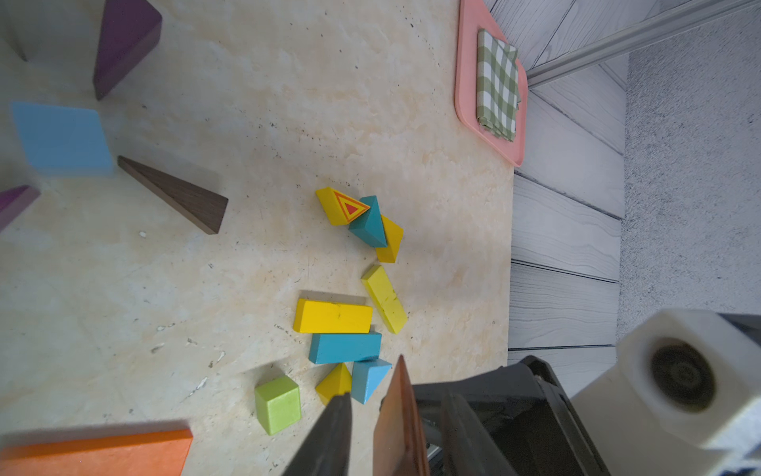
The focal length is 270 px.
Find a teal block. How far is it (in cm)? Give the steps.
Location: (366, 227)
Edges: (348, 227), (381, 220)
Apparent size = sqrt((381 - 348)^2 + (227 - 220)^2) = 34 px
Actual size ≈ 3.8 cm
Depth = focal length * actual size / apparent size = 270 * 3.8 / 34 = 30.2 cm
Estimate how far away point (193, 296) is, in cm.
20.7
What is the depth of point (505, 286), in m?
0.665
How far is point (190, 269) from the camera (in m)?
0.205
